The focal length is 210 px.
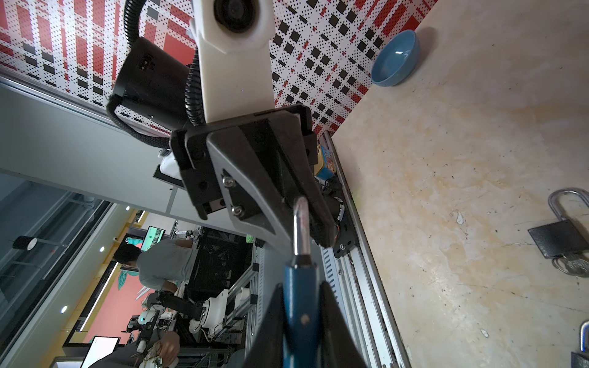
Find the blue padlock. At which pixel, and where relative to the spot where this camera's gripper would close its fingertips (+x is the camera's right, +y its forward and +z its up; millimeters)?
[301,321], offset (2, -24, 5)

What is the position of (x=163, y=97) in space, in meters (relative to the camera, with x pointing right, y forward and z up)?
(-0.111, 0.168, 0.063)

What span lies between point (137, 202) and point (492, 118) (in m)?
1.127

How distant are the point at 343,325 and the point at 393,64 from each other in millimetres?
577

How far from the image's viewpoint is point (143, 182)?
806 mm

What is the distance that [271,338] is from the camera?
0.208 ft

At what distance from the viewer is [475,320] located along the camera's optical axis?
24.2 cm

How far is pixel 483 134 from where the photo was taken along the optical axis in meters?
0.298

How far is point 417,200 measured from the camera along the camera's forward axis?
352 millimetres

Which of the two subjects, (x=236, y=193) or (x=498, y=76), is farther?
(x=498, y=76)

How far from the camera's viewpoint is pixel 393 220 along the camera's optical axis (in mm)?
378

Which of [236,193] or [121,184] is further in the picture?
[121,184]

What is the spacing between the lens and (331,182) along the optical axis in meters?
0.571

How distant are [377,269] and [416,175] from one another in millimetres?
175

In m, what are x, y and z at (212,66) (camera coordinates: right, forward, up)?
(-0.048, 0.115, 0.059)

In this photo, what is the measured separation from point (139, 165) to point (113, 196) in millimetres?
220

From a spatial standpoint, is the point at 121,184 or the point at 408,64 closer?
the point at 408,64

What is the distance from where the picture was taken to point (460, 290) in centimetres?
26.2
